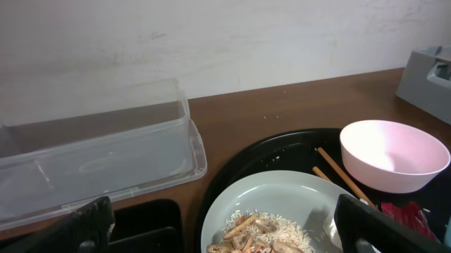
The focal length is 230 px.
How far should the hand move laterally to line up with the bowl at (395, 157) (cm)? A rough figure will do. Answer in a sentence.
The lateral move that lines the hand up with the bowl at (395, 157) is 26 cm to the right.

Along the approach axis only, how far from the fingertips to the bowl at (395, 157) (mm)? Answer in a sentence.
For the fingertips to be even with the bowl at (395, 157), the arm must advance 219 mm.

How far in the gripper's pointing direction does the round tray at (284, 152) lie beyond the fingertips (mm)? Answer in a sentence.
The approach-axis offset between the TCP and the round tray at (284, 152) is 258 mm.

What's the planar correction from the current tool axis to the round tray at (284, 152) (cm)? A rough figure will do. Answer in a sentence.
To line the gripper up with the round tray at (284, 152) in its own frame, it should move 10 cm to the right and 14 cm down.

